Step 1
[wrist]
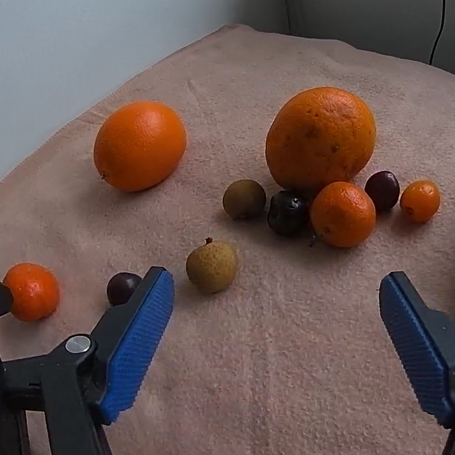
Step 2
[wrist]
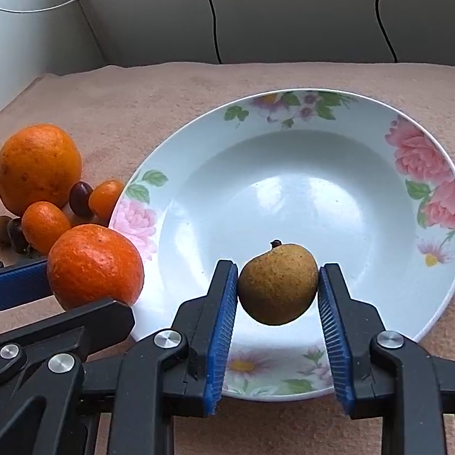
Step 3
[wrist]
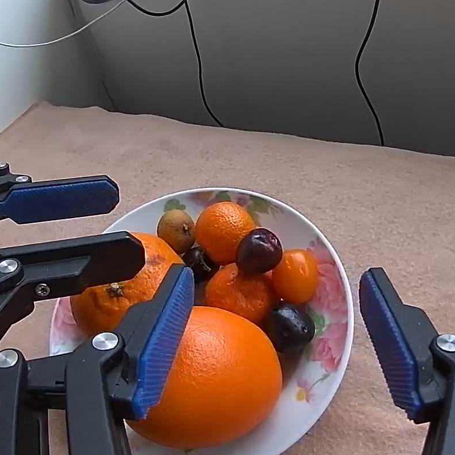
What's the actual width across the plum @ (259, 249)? roughly 0.9 in
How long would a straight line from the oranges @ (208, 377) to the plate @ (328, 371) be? Approximately 2.4 in.
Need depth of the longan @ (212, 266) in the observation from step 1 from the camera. Somewhere near 7.1 in.
